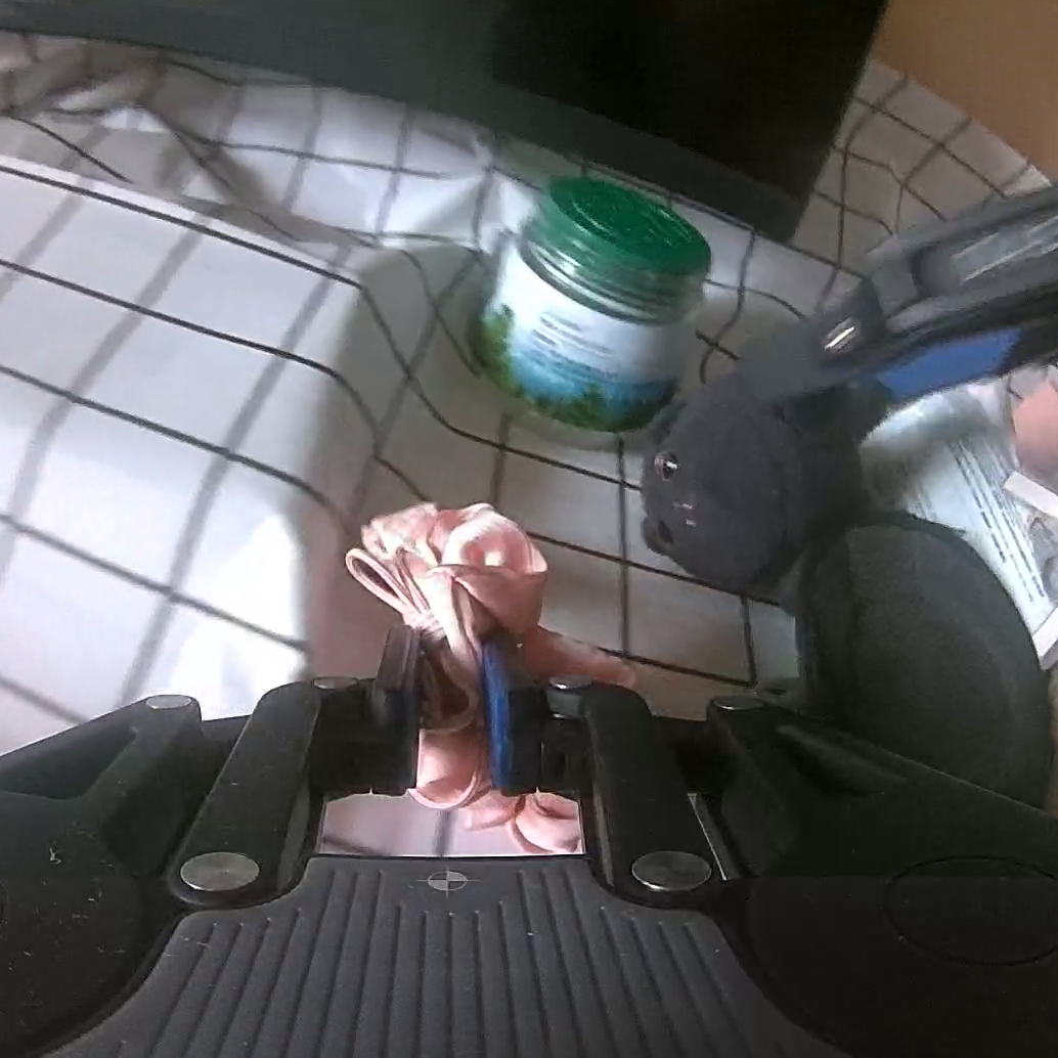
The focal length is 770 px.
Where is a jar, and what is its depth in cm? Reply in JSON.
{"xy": [586, 312], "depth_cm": 24.7}
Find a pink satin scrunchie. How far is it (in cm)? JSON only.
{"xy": [461, 575], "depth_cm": 12.5}
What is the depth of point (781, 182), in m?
0.265
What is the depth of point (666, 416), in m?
0.273
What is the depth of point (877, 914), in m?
0.049
